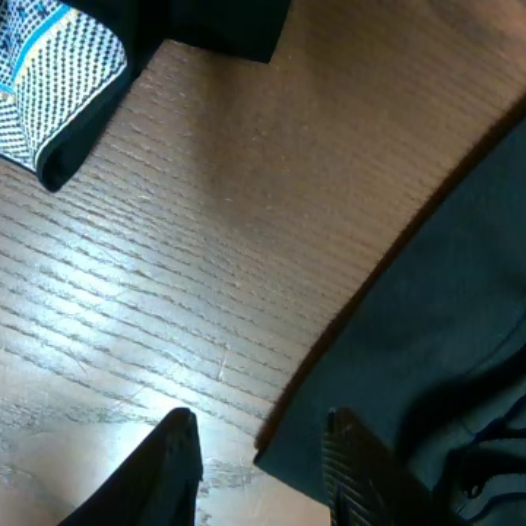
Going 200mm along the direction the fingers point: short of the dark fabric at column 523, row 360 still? nope
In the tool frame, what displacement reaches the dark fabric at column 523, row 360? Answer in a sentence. In the tool frame, the offset from the fingertips to the dark fabric at column 523, row 360 is 109mm right, 50mm down and 88mm forward.
